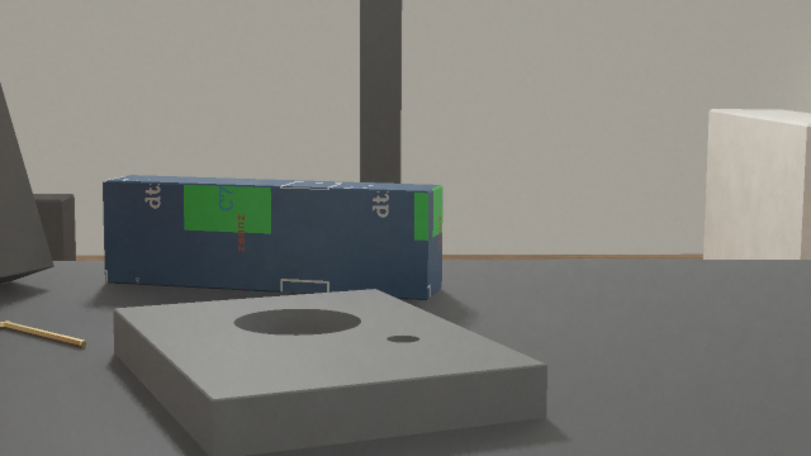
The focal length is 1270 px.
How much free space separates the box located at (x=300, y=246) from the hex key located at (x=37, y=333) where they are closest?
Roughly 0.100 metres.
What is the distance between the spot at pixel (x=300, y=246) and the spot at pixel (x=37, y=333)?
Roughly 0.134 metres.
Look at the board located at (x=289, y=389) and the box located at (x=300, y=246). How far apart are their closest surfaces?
Roughly 0.064 metres.
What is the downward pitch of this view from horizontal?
Roughly 8°.
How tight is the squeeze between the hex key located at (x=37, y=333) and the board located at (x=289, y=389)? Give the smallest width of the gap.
Roughly 0.014 metres.
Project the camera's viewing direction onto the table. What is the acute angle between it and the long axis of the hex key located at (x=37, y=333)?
Roughly 50°.
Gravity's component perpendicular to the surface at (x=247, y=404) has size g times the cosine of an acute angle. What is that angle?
Roughly 89°.
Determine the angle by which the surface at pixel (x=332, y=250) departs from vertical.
Roughly 0°.
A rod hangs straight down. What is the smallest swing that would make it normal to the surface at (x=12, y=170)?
Roughly 71°.
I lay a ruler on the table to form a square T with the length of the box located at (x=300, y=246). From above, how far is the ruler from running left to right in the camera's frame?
Roughly 76°.
